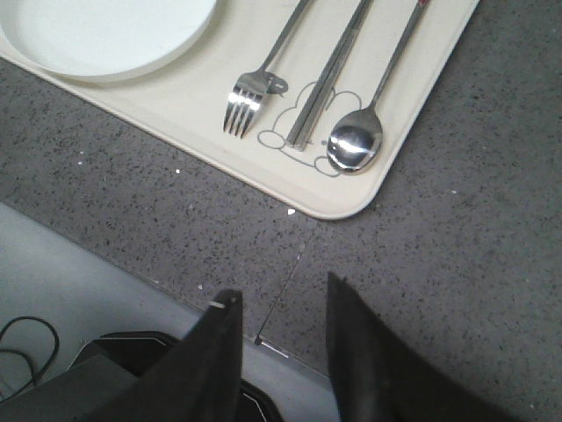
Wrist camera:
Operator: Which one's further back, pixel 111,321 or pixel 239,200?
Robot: pixel 111,321
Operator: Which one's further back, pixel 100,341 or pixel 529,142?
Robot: pixel 100,341
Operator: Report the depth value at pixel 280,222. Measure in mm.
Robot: 299
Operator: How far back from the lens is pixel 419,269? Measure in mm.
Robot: 283
